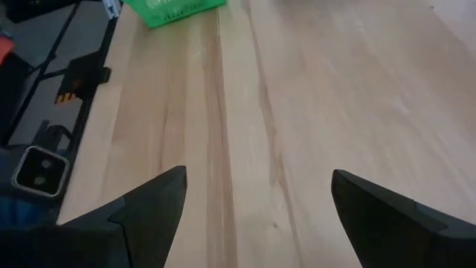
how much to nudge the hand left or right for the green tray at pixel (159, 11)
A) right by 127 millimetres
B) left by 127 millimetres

B

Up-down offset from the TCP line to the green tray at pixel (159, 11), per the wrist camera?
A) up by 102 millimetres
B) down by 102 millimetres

A

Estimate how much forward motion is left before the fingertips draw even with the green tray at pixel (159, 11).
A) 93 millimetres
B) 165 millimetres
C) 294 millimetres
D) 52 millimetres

C

